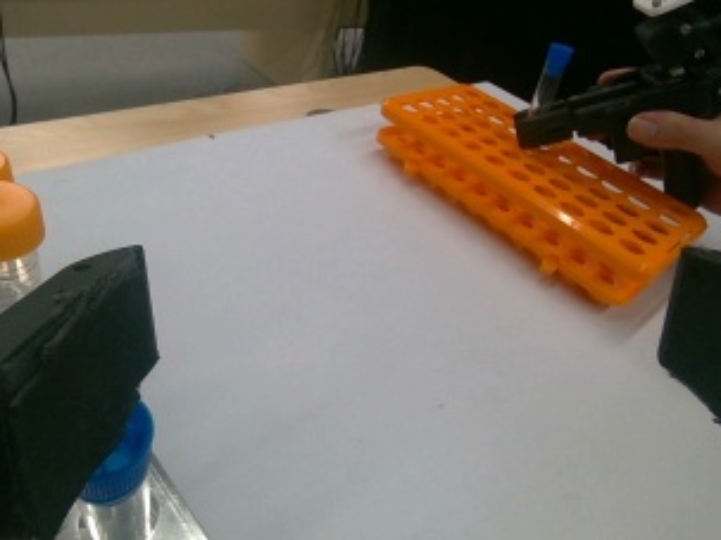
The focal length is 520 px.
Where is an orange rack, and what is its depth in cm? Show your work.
Pixel: (574, 210)
Edge pixels: (384, 107), (665, 268)
Size in pixels = sqrt((665 - 384)^2 + (268 - 107)^2) = 324 px
True size: about 23.6 cm
Depth = focal length * true size / size in pixels = 520 * 23.6 / 324 = 37.9 cm
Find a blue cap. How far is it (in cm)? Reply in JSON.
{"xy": [120, 474], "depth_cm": 12.8}
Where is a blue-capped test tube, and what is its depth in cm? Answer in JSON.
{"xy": [560, 51], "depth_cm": 36.5}
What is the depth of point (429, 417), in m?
0.260
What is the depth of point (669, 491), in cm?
25.5
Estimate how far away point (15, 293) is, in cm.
13.8
